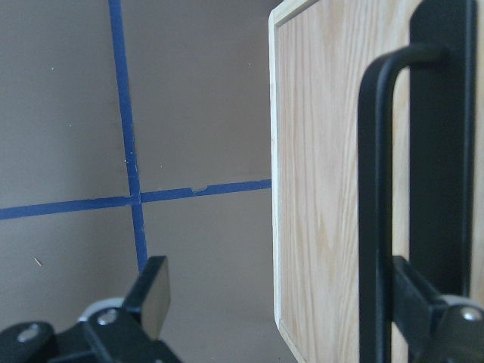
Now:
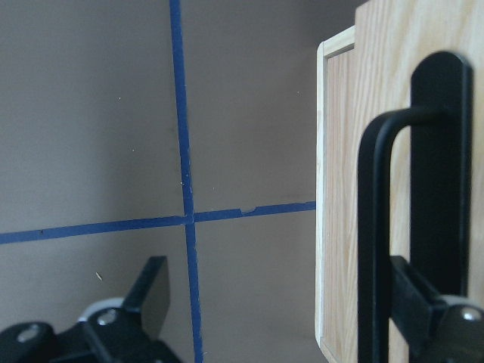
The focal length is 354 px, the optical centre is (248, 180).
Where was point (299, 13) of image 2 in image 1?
out of view
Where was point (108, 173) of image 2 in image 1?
[43, 151]
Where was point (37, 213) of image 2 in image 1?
out of view
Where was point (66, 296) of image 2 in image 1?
[3, 284]
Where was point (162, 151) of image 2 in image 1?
[102, 127]
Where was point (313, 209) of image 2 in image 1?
[268, 187]
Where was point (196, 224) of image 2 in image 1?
[143, 204]
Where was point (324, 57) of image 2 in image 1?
[275, 25]
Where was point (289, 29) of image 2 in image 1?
out of view
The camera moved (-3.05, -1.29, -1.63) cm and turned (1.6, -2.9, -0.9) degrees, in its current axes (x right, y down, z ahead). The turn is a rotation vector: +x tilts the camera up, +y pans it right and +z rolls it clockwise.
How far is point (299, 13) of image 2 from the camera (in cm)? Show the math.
Match in image 1: out of view, so can't triangulate
Estimated depth ≈ 34.7 cm
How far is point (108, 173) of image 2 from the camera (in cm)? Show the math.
Match in image 1: (43, 151)
Lens distortion: small
Without the rotation = (43, 151) rotated by (-1.6, 2.9, 0.9) degrees = (67, 159)
Disparity in x = 67 - 108 = -41 px
Pixels from centre = 67 - 248 = -181 px
Depth = (focal length × move right - pixels from centre × move ahead) / disparity = (354 × (-3.05) - (-181) × (-1.63)) / (-41) = (-1079.7 - 295.03) / (-41) = -1374.73 / (-41) = 33.5 cm
